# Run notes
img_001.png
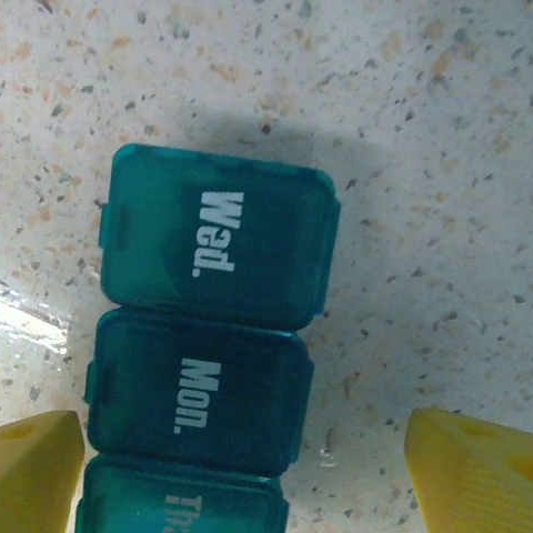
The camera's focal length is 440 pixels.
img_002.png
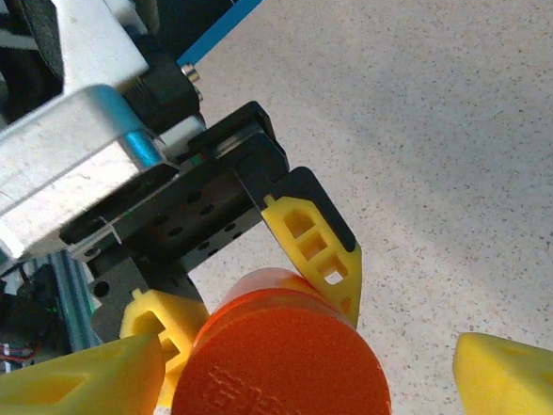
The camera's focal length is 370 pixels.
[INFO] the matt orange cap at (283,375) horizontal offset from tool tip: left 0.5 centimetres
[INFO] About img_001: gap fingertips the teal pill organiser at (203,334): 2.7 centimetres
